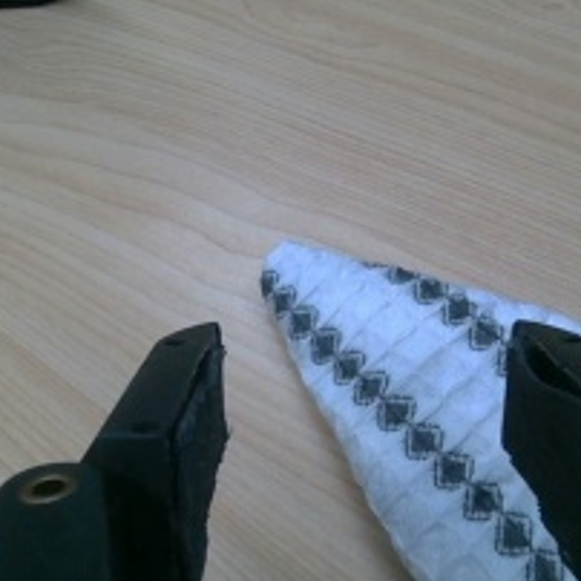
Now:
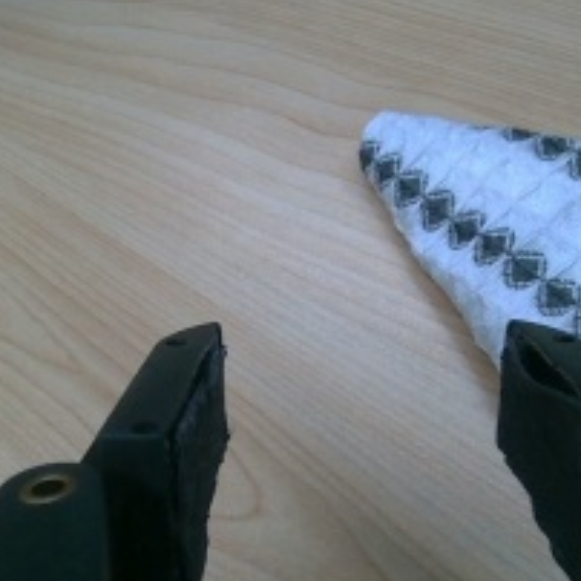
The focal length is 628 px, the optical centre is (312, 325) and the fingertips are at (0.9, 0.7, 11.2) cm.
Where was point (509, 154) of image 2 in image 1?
[391, 297]
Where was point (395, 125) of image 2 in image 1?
[293, 258]
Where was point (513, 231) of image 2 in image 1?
[388, 374]
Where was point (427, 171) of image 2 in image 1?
[317, 307]
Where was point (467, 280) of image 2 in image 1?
[346, 418]
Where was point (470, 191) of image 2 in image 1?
[353, 331]
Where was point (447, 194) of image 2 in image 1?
[334, 331]
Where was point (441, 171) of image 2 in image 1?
[330, 309]
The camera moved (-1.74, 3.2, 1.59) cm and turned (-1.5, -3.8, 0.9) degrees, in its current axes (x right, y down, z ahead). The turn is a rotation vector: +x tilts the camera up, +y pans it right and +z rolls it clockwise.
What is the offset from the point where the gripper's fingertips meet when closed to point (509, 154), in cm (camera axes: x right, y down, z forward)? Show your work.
In image 1: (391, 297)
Lens distortion: small
With the camera's turn undone = (391, 297) rotated by (1.5, 3.8, -0.9) degrees = (433, 279)
Shift in y = 279 - 154 = 125 px
Pixels from centre = 279 - 325 = -46 px
Depth = (focal length * move down - pixels from centre * move ahead) / shift = (628 * 3.2 - (-46) * 1.59) / 125 = (2009.6 - (-73.14)) / 125 = 2082.74 / 125 = 16.7 cm
Right of the camera = (x - centre x) * depth / focal length = (509 - 312) * 16.7 / 628 = 5.2 cm
Down from the camera = (y - centre y) * depth / focal length = (154 - 325) * 16.7 / 628 = -4.5 cm
From the fingertips = (right, down, depth) - fingertips = (5.2, -4.5, 16.7) - (0.9, 0.7, 11.2) = (4.3, -5.2, 5.5) cm
Would closing now pinch that exact spot? no
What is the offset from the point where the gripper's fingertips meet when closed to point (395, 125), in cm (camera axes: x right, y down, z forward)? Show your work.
In image 1: (293, 258)
Lens distortion: small
With the camera's turn undone = (293, 258) rotated by (1.5, 3.8, -0.9) degrees = (333, 241)
Shift in y = 241 - 125 = 116 px
Pixels from centre = 241 - 325 = -84 px
Depth = (focal length * move down - pixels from centre * move ahead) / shift = (628 * 3.2 - (-84) * 1.59) / 116 = (2009.6 - (-133.56)) / 116 = 2143.16 / 116 = 18.5 cm
Right of the camera = (x - centre x) * depth / focal length = (395 - 312) * 18.5 / 628 = 2.4 cm
Down from the camera = (y - centre y) * depth / focal length = (125 - 325) * 18.5 / 628 = -5.9 cm
From the fingertips = (right, down, depth) - fingertips = (2.4, -5.9, 18.5) - (0.9, 0.7, 11.2) = (1.5, -6.6, 7.3) cm
Would closing now pinch that exact spot? no
